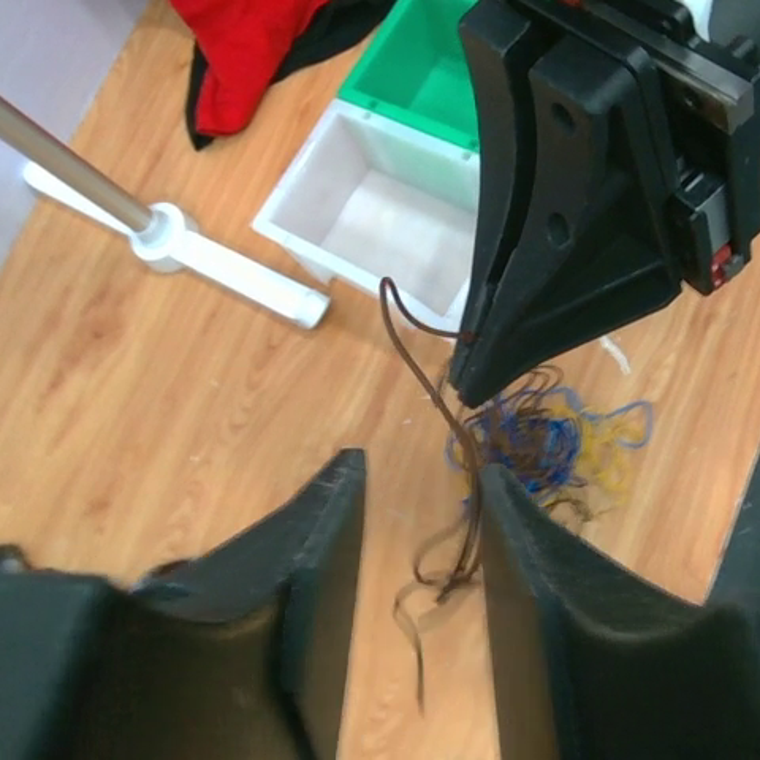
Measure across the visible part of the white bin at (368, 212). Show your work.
Actual size ≈ 12.2 cm
Edges: (352, 282), (415, 130)
Size in pixels = √((415 − 352)² + (282 − 130)²) = 165 px
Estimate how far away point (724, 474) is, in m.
0.453
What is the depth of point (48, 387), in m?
0.624
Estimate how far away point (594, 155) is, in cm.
15.3
